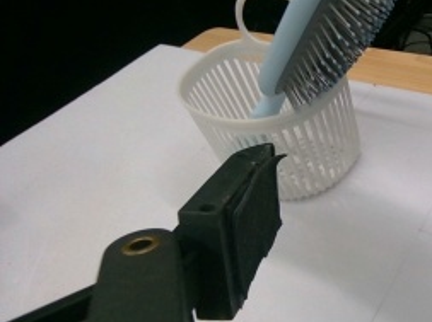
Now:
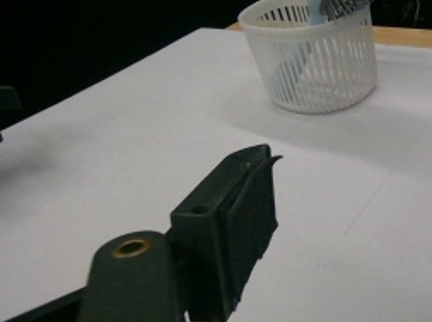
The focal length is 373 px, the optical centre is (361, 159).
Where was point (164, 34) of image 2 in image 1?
[134, 27]
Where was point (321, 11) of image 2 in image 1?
[279, 91]
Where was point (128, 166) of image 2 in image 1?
[53, 272]
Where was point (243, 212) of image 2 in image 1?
on the gripper
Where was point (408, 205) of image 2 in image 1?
out of view
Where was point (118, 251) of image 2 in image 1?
on the gripper
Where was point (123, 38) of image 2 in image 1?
[87, 34]
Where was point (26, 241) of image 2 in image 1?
out of view
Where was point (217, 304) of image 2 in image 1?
on the gripper
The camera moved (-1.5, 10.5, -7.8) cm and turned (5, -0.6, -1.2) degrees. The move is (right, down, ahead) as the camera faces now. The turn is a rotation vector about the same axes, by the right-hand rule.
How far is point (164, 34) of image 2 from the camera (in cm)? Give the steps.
In image 1: (134, 27)
Lens distortion: small
Corrected for the turn = (134, 27) rotated by (-5, 0.6, 1.2) degrees = (148, 59)
Parallax in y = 59 - 34 = 25 px
Pixels from centre = 59 - 159 = -100 px
Depth = (focal length × move down - pixels from centre × move ahead) / parallax = (373 × 10.5 - (-100) × (-7.8)) / 25 = (3916.5 - 780) / 25 = 3136.5 / 25 = 125.5 cm
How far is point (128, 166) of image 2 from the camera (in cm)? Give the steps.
In image 1: (53, 272)
Lens distortion: small
Corrected for the turn = (53, 272) rotated by (-5, 0.6, 1.2) degrees = (48, 301)
Parallax in y = 301 - 166 = 135 px
Pixels from centre = 301 - 159 = 142 px
Depth = (focal length × move down - pixels from centre × move ahead) / parallax = (373 × 10.5 - 142 × (-7.8)) / 135 = (3916.5 - (-1107.6)) / 135 = 5024.1 / 135 = 37.2 cm
